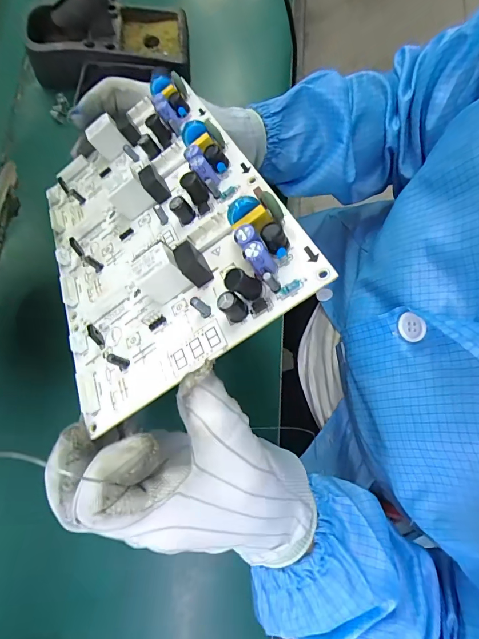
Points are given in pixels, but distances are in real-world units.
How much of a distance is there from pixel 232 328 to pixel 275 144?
8.99 inches

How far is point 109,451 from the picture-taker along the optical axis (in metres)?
0.17

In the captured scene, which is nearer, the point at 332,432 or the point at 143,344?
the point at 143,344

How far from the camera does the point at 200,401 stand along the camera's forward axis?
166mm

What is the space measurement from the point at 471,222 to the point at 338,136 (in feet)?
0.51

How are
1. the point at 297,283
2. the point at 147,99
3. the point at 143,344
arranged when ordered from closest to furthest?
the point at 297,283 < the point at 143,344 < the point at 147,99

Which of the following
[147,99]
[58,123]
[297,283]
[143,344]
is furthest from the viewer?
[58,123]

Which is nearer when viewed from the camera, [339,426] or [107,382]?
[107,382]

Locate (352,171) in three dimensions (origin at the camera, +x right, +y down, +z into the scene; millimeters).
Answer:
(108, -142, 348)

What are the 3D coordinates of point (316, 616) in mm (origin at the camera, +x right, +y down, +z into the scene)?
(43, 165, 201)

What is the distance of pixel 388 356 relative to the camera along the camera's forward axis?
0.831ft

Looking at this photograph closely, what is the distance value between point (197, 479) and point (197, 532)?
0.085 feet

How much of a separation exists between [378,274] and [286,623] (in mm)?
236

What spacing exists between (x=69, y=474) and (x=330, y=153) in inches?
12.84

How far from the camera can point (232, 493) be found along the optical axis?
173mm

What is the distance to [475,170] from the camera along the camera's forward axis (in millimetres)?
217

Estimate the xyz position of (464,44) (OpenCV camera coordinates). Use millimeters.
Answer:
(176, -214, 282)

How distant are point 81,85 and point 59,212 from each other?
0.22 m

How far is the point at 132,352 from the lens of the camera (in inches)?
7.45

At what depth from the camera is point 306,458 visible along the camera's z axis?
431 mm

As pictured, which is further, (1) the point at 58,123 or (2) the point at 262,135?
(1) the point at 58,123

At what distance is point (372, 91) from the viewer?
0.34 m

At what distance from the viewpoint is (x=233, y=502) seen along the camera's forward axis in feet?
0.57
